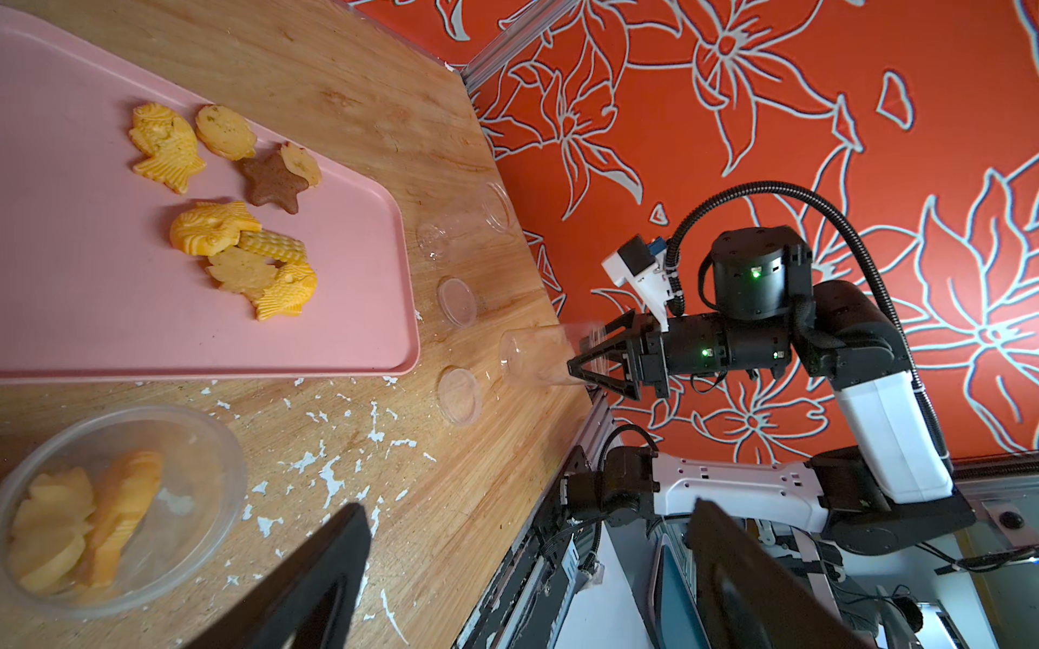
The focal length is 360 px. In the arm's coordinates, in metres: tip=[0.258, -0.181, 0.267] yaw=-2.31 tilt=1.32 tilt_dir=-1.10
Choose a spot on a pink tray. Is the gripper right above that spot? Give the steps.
Pink tray: at (113, 305)
Going straight down, the gripper lands at: (180, 576)
Gap right in the image ≈ -0.098 m
Gap up in the image ≈ 0.126 m
Image right, in the arm's axes = (cos(yaw), sin(yaw)) = (cos(-2.31), sin(-2.31)) = (-0.674, -0.739)
Image up, in the arm's axes = (-sin(yaw), cos(yaw)) = (0.739, -0.674)
Move = gap right * image right + gap up * image up = -0.098 * (-0.674, -0.739) + 0.126 * (0.739, -0.674) = (0.159, -0.013) m
New position = tip + move = (0.258, -0.181) + (0.159, -0.013) = (0.417, -0.194) m
Length of the move = sqrt(0.159^2 + (-0.013)^2) = 0.160 m
Lined up (within 0.02 m)? 0.160 >= 0.02, so no
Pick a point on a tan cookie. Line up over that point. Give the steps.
Tan cookie: at (225, 133)
Going straight down, the gripper lands at: (180, 576)
Gap right in the image ≈ -0.113 m, after correcting for the viewing angle (in raw pixels, the point is right of the landing spot)
Gap up in the image ≈ 0.278 m
Image right, in the arm's axes = (cos(yaw), sin(yaw)) = (cos(-2.31), sin(-2.31)) = (-0.674, -0.739)
Image up, in the arm's axes = (-sin(yaw), cos(yaw)) = (0.739, -0.674)
Move = gap right * image right + gap up * image up = -0.113 * (-0.674, -0.739) + 0.278 * (0.739, -0.674) = (0.282, -0.104) m
New position = tip + move = (0.258, -0.181) + (0.282, -0.104) = (0.540, -0.285) m
Length of the move = sqrt(0.282^2 + (-0.104)^2) = 0.301 m
Already lined up (within 0.02 m)? 0.301 >= 0.02, so no
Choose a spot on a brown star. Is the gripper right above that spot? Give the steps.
Brown star: at (276, 185)
Going straight down, the gripper lands at: (180, 576)
Gap right in the image ≈ -0.067 m, after correcting for the viewing angle (in raw pixels, the point is right of the landing spot)
Gap up in the image ≈ 0.264 m
Image right, in the arm's axes = (cos(yaw), sin(yaw)) = (cos(-2.31), sin(-2.31)) = (-0.674, -0.739)
Image up, in the arm's axes = (-sin(yaw), cos(yaw)) = (0.739, -0.674)
Move = gap right * image right + gap up * image up = -0.067 * (-0.674, -0.739) + 0.264 * (0.739, -0.674) = (0.240, -0.128) m
New position = tip + move = (0.258, -0.181) + (0.240, -0.128) = (0.498, -0.309) m
Length of the move = sqrt(0.240^2 + (-0.128)^2) = 0.272 m
Lined up (within 0.02 m)? 0.272 >= 0.02, so no
